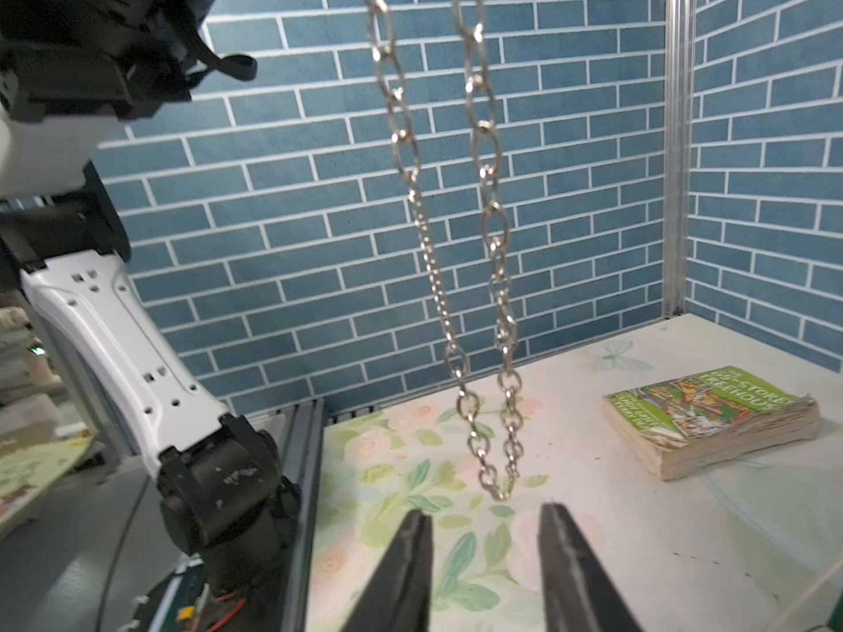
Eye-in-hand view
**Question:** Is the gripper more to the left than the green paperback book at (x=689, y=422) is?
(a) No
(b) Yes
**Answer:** b

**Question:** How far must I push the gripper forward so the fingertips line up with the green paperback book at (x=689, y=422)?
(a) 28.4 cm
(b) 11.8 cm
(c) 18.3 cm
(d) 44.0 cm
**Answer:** a

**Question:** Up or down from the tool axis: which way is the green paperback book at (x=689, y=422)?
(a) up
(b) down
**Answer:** b

